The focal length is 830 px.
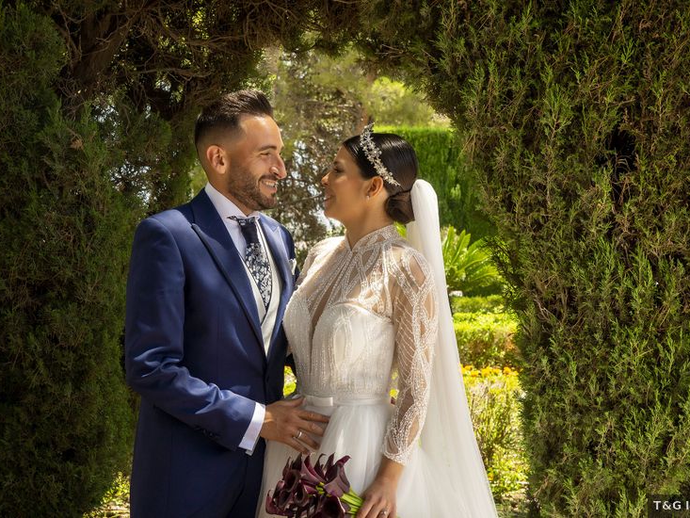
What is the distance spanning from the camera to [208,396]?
2947 mm

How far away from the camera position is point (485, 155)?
310 cm

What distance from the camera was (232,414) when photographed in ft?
9.75

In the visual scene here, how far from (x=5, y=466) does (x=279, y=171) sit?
2.30 meters

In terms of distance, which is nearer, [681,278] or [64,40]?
[681,278]

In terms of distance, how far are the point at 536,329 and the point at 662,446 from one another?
25.4 inches

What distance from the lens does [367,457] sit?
3013 millimetres

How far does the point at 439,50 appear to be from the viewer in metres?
3.10

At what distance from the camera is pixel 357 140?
3256 mm

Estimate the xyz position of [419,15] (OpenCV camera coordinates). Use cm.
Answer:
(28, -91, 310)

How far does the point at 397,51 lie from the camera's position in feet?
12.0

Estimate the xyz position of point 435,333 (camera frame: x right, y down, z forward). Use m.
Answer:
(0.33, 0.27, 2.99)

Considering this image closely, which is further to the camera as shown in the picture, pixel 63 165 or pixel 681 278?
pixel 63 165

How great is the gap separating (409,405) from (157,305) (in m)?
0.96

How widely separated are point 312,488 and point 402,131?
15.5 meters

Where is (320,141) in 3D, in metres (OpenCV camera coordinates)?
(-0.46, -2.19, 15.46)

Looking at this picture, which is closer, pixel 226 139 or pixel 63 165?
pixel 226 139

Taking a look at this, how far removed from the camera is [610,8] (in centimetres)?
299

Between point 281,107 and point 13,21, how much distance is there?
32.2 ft

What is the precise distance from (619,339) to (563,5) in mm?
1234

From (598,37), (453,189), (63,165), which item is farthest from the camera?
(453,189)

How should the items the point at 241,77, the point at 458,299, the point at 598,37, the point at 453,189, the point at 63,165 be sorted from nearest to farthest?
the point at 598,37
the point at 63,165
the point at 241,77
the point at 458,299
the point at 453,189

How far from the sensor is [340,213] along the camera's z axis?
3.29 m
